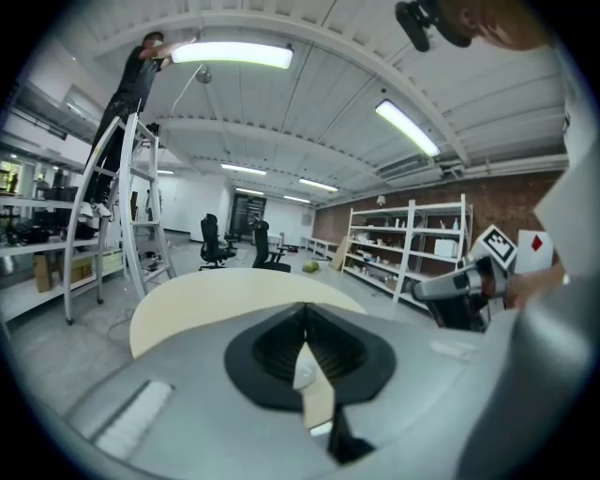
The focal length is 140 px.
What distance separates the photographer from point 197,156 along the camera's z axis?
3234 mm

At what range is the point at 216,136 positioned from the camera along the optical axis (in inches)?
92.93

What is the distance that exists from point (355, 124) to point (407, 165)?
4.415 feet

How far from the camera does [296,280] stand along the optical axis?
2.984 feet

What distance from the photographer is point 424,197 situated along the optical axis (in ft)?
8.016

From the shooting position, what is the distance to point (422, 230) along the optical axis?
6.619 feet

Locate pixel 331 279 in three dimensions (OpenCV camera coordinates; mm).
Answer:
(701, 1077, 3180)

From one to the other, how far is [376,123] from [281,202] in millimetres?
4016

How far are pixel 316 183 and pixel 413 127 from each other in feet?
9.227

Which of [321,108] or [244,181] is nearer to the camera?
[321,108]

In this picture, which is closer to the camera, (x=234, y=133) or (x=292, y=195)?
(x=234, y=133)

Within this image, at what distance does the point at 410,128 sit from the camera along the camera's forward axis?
3.756ft

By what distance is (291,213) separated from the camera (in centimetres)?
526.5

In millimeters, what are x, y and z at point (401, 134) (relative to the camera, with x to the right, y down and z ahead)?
(1573, -1565, 1667)

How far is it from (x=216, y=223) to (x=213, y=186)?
8.560 feet

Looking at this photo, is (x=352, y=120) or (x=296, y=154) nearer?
(x=352, y=120)

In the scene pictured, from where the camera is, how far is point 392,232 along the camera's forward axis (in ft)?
10.097

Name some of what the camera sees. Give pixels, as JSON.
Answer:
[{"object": "ladder", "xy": [127, 176]}]
